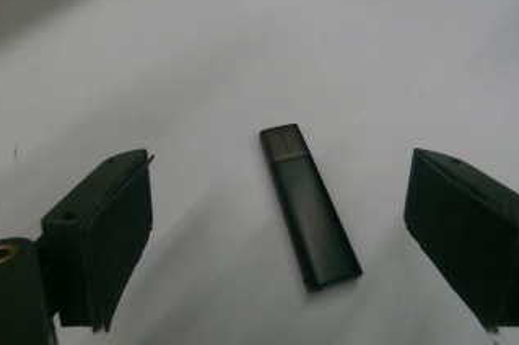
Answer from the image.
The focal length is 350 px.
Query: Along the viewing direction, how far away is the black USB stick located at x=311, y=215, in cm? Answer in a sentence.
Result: In camera coordinates, the black USB stick located at x=311, y=215 has a depth of 12.0 centimetres.
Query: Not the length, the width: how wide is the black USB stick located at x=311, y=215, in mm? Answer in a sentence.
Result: The black USB stick located at x=311, y=215 is approximately 17 millimetres in width.
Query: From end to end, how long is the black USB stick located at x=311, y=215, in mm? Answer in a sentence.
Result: Lengthwise, the black USB stick located at x=311, y=215 comes in at around 60 millimetres.
